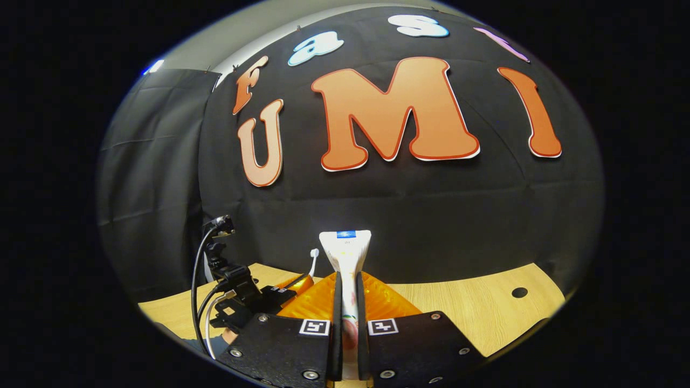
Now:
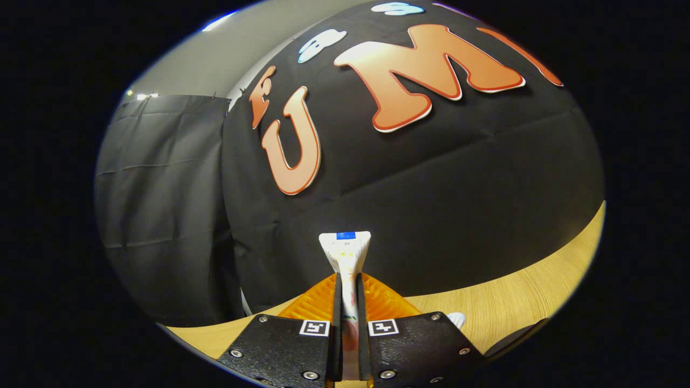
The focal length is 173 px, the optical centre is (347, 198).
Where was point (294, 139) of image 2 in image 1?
[264, 144]
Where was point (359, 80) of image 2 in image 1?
[324, 113]
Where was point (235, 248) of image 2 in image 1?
[203, 219]
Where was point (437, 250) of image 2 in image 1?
hidden
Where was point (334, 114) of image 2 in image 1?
[298, 137]
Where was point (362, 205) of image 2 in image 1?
[301, 211]
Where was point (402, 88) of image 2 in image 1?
[352, 136]
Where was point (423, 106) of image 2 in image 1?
[360, 159]
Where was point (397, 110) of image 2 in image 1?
[340, 155]
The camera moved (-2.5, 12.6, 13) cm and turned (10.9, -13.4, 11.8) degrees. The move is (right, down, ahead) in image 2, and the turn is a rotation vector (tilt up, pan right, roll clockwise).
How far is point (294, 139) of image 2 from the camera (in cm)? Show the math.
Match in image 1: (264, 144)
Lens distortion: too large to triangulate
Depth ≈ 41.7 cm
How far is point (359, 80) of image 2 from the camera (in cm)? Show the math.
Match in image 1: (324, 113)
Lens distortion: too large to triangulate
Depth ≈ 27.9 cm
